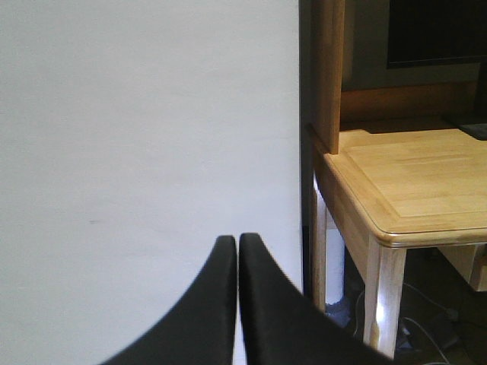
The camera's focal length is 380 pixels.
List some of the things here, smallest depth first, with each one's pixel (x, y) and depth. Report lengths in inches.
black monitor: [421, 33], 29.7 in
white cylinder: [335, 245], 45.2 in

